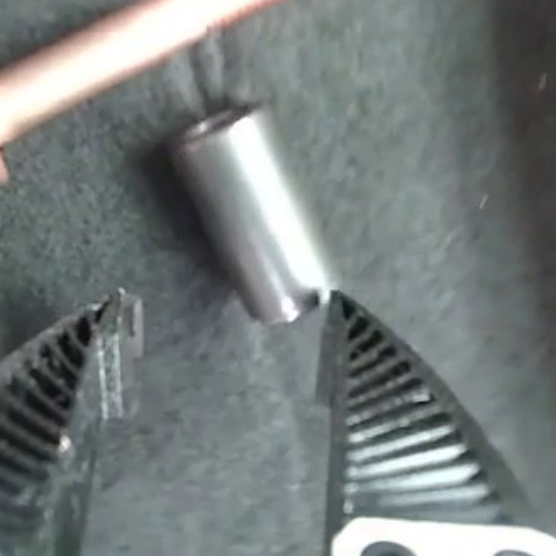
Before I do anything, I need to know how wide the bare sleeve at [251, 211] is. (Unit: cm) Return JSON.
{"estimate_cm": 1.7}
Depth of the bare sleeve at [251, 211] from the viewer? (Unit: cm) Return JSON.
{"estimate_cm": 12.2}
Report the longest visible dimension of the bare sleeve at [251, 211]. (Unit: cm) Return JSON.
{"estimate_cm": 3.5}
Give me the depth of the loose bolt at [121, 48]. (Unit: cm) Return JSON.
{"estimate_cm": 11.4}
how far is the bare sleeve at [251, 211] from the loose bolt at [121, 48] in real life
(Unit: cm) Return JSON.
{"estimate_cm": 3.2}
